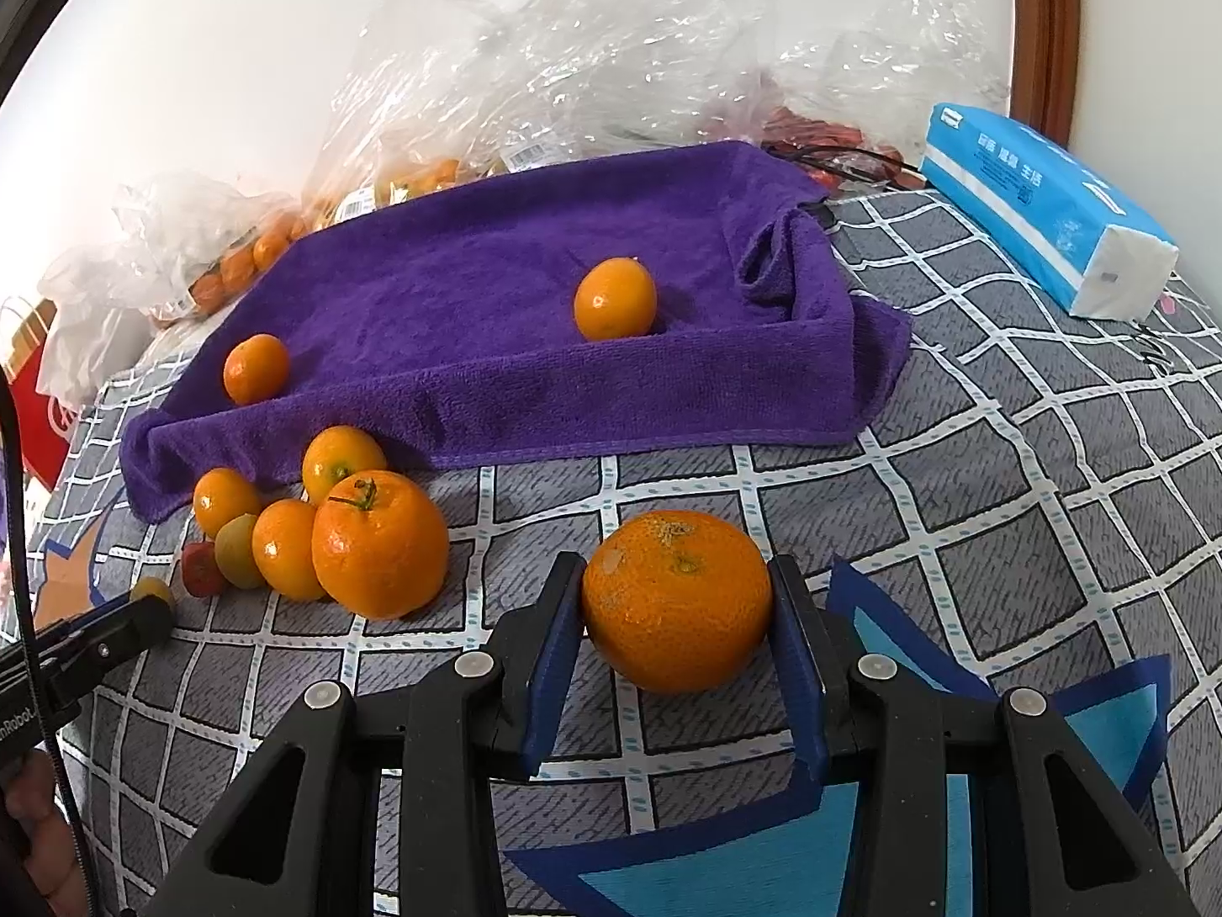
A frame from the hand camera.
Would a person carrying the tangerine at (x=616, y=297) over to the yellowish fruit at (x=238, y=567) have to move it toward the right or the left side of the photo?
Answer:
left
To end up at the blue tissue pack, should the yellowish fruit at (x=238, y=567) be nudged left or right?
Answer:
right
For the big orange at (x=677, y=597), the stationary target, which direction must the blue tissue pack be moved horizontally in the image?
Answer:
left
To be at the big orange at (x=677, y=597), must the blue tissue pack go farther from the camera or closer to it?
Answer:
closer
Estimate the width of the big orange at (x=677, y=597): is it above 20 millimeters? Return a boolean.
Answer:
true
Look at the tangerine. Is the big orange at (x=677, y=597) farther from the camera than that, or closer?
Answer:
closer
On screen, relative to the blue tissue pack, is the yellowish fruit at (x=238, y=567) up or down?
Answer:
down
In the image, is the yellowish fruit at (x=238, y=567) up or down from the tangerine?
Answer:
down
